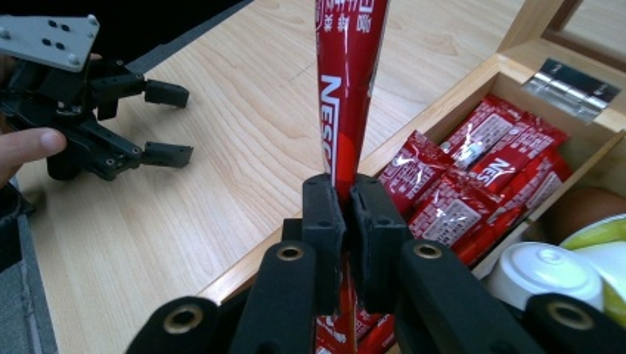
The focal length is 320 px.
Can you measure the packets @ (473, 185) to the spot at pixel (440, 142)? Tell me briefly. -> That's roughly 2 inches.
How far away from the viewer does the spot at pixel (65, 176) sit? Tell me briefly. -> Roughly 12 inches from the viewpoint.
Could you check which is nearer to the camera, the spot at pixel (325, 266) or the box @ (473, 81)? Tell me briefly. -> The nearer one is the spot at pixel (325, 266).
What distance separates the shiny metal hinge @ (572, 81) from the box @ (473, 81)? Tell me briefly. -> 2 inches or so.
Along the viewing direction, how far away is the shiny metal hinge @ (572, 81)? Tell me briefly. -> The depth is 7 inches.
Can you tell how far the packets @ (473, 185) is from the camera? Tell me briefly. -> It's about 6 inches away.
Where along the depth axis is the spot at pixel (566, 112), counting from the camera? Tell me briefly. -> 7 inches or so.
